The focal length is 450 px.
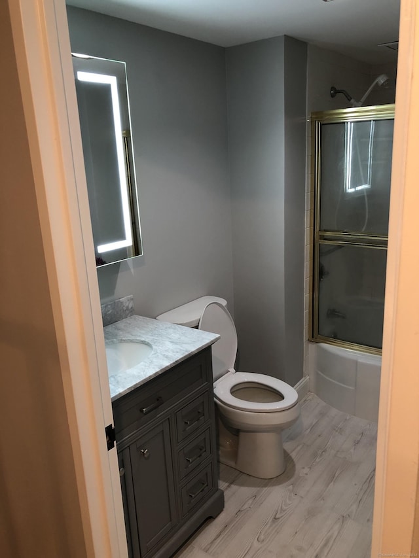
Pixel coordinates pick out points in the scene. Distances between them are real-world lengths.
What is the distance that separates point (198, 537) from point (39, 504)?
96cm

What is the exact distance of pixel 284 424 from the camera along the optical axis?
2305 millimetres

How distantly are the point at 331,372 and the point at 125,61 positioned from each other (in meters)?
2.26

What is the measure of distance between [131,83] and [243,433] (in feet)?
6.10

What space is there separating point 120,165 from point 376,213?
1.65 m

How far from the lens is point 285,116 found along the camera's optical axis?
2537 millimetres

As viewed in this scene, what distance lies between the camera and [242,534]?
2061mm

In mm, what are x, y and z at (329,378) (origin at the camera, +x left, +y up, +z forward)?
(-817, -677, 3061)

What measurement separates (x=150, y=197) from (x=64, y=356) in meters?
1.36

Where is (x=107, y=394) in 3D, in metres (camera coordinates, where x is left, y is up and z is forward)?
(0.27, -0.30, 1.18)

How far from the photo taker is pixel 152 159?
227 centimetres

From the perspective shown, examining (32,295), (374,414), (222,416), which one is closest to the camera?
(32,295)

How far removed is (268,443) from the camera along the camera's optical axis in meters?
2.37

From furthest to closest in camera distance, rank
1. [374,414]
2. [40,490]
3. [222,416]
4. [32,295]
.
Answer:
[374,414], [222,416], [40,490], [32,295]

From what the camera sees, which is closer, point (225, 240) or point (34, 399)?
point (34, 399)

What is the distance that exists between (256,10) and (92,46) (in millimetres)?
720

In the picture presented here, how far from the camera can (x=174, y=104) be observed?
2.35 metres

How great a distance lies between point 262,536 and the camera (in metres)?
2.04

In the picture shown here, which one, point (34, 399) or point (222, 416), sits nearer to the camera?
point (34, 399)

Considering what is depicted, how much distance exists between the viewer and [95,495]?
3.92 ft

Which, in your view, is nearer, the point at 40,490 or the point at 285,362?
the point at 40,490

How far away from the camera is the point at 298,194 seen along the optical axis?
2.79 metres

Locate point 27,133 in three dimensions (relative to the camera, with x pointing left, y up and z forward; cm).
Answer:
(39, 31, 96)
